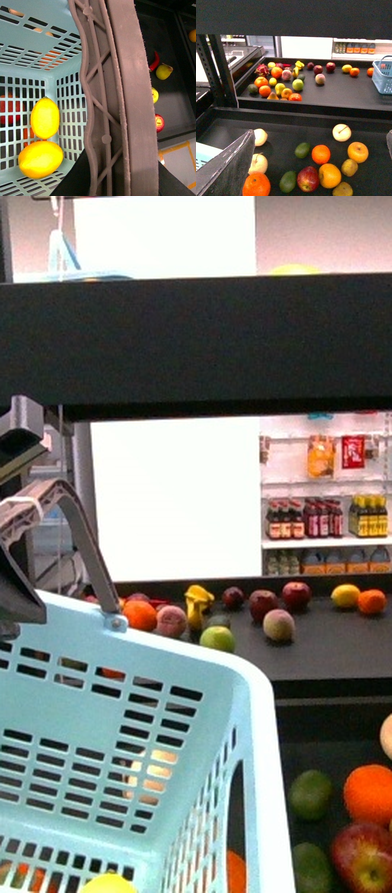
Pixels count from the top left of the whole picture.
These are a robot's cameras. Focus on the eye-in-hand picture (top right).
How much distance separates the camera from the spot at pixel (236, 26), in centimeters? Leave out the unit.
28.0
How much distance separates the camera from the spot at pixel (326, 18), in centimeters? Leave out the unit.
25.0
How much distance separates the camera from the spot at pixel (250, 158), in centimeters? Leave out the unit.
9.6
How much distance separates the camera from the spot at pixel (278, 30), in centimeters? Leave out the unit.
27.3
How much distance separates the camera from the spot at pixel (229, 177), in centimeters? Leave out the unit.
7.5
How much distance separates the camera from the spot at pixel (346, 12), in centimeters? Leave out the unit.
24.0
